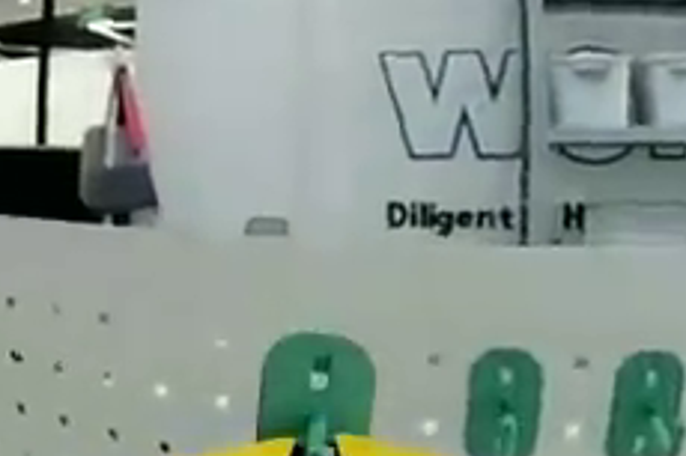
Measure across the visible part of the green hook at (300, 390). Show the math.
Physical size ≈ 2.4 cm
Edge pixels: (260, 390), (374, 390)
Apparent size = 374 − 260 = 114 px
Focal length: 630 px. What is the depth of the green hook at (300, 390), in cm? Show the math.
Depth = focal length × physical size ÷ apparent size = 630 × 2.4 ÷ 114 = 13.3 cm
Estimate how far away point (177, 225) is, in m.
2.636
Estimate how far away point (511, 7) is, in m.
2.526
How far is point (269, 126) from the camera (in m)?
2.582
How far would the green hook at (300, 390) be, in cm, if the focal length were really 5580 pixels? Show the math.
Depth = focal length × physical size ÷ apparent size = 5580 × 2.4 ÷ 114 = 117.5 cm
